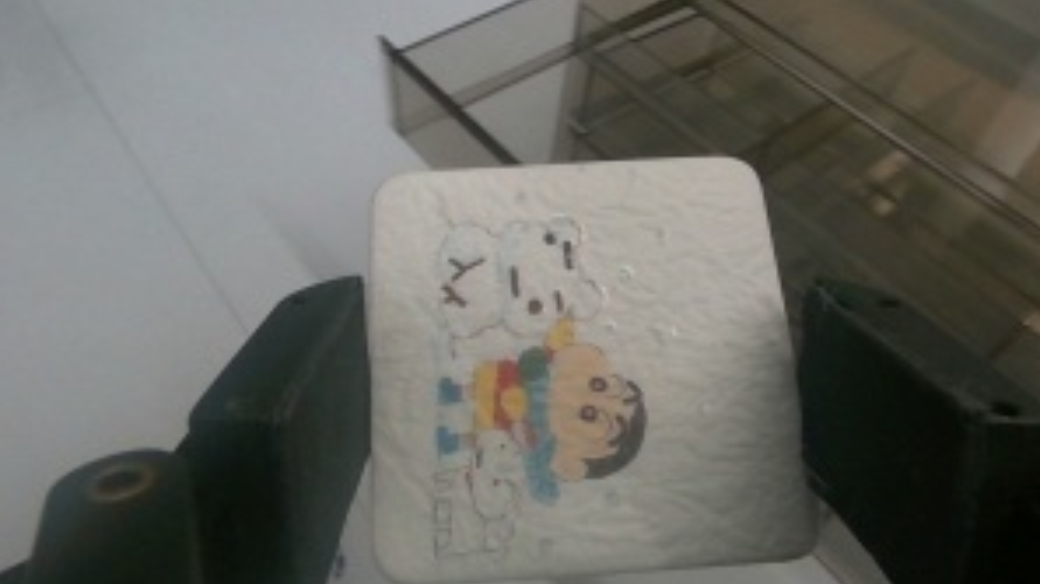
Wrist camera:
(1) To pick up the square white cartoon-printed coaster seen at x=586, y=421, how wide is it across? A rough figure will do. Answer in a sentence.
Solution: The span of the square white cartoon-printed coaster seen at x=586, y=421 from edge to edge is 2 inches.
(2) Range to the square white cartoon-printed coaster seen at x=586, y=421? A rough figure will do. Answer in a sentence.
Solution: From the viewpoint of this photo, the square white cartoon-printed coaster seen at x=586, y=421 is 3 inches away.
